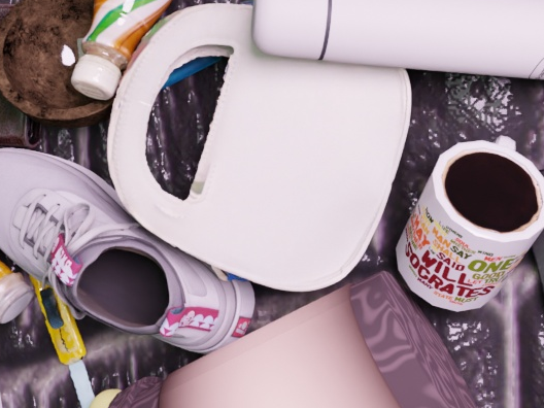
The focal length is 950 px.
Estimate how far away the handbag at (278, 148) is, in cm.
66.6
